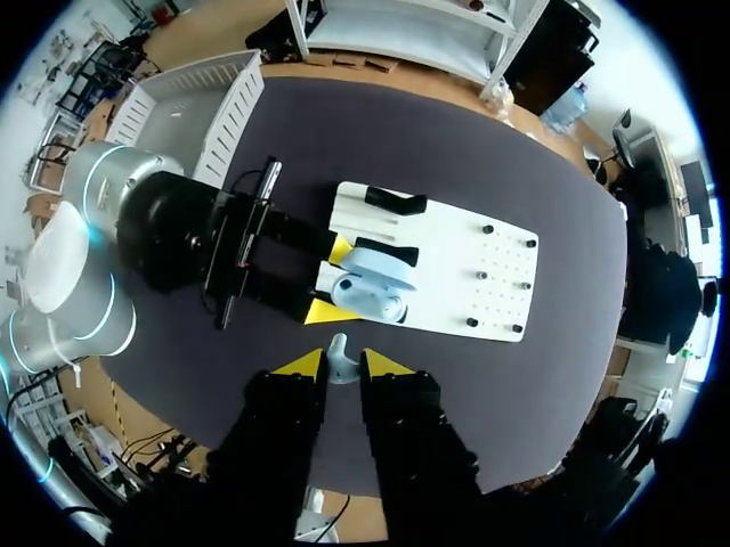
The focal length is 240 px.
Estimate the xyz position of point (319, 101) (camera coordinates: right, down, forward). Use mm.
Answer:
(-47, -248, 301)

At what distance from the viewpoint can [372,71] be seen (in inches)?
41.59

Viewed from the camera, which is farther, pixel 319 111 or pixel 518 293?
pixel 319 111

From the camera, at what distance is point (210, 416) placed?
28.4 cm

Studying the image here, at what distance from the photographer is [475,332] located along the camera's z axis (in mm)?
274

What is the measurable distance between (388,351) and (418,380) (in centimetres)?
21.1

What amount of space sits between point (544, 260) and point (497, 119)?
4.115 feet

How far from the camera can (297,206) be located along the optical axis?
29.4 centimetres

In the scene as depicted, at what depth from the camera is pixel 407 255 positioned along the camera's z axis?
0.807 feet

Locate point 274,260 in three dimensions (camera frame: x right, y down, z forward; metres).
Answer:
(-0.095, -0.007, 0.291)

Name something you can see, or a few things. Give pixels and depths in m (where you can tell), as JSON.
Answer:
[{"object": "case", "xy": [371, 291], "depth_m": 0.151}, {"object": "small white earbud", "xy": [339, 357]}]

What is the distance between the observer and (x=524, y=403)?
272 mm

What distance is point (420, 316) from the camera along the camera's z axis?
0.277m

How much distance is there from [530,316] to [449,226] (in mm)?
189

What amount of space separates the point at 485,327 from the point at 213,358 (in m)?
0.375

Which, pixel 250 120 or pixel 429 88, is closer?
pixel 250 120

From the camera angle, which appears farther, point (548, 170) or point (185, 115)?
point (185, 115)

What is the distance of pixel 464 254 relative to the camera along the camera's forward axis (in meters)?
0.278
